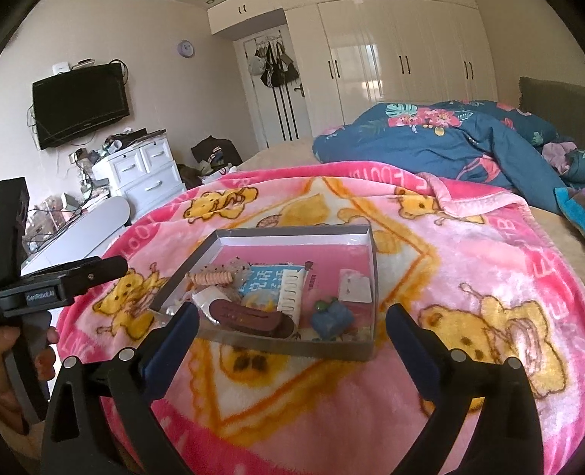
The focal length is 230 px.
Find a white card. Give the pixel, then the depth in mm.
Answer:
(354, 286), 288 mm

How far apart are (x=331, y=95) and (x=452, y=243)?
2538mm

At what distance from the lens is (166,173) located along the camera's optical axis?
1455 millimetres

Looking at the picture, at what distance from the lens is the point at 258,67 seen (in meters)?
2.654

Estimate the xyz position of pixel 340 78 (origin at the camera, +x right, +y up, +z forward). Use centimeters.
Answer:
(53.8, 177.7, 212.2)

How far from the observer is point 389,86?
2001 millimetres

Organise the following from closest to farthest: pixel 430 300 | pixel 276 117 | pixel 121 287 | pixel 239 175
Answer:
pixel 430 300 < pixel 121 287 < pixel 239 175 < pixel 276 117

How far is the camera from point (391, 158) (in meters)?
0.546

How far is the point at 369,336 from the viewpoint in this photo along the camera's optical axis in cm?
23.2

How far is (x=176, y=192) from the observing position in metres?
1.546

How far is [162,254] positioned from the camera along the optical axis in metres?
0.483

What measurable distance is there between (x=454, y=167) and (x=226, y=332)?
0.655 meters

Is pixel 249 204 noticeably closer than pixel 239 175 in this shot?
Yes

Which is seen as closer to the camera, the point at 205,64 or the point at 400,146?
the point at 400,146

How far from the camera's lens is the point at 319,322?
246mm

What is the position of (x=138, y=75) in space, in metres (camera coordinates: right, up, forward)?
(-1.317, 1.396, 1.293)

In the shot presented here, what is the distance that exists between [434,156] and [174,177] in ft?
5.349

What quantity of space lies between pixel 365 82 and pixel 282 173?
7.067 ft

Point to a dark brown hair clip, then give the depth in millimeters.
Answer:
(249, 316), 261 millimeters
